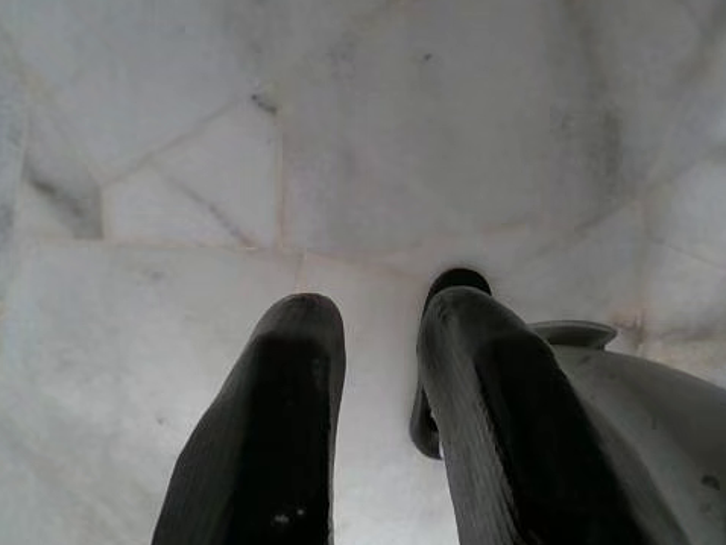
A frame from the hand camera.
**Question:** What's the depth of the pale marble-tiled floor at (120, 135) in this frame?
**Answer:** About 70.3 centimeters.

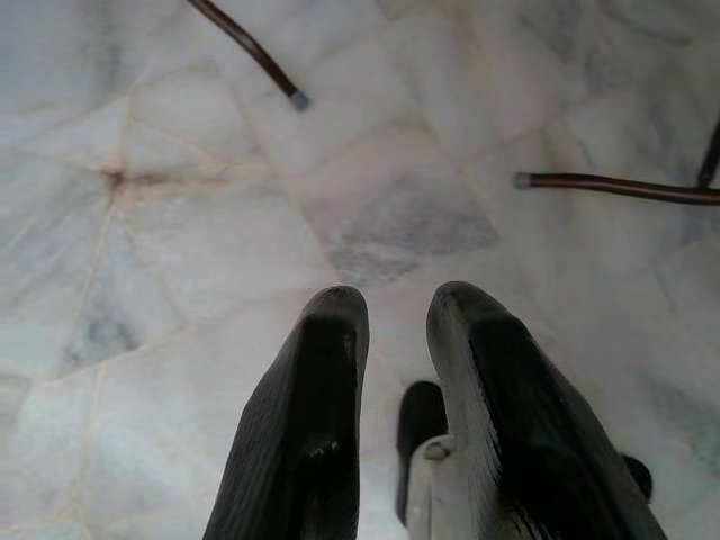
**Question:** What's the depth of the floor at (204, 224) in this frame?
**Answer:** About 71.8 centimeters.

